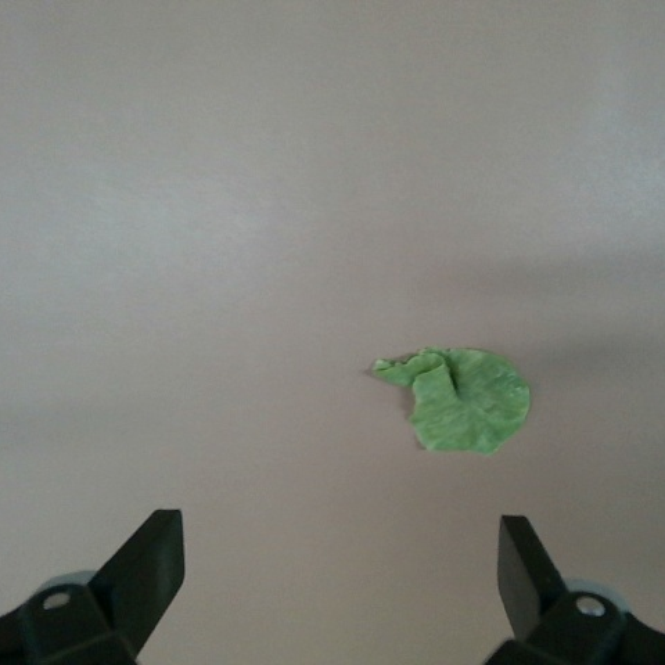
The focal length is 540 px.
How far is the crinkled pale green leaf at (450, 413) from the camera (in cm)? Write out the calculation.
True span ≈ 9.9 cm
Edges: (449, 449), (453, 349)
Span in the image = √((453 - 449)² + (449 - 349)²) = 100 px
Depth = focal length · true span / span in the image = 540 · 9.9 / 100 = 53.5 cm
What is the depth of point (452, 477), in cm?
53.7
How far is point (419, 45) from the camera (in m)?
0.47
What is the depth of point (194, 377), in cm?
51.3
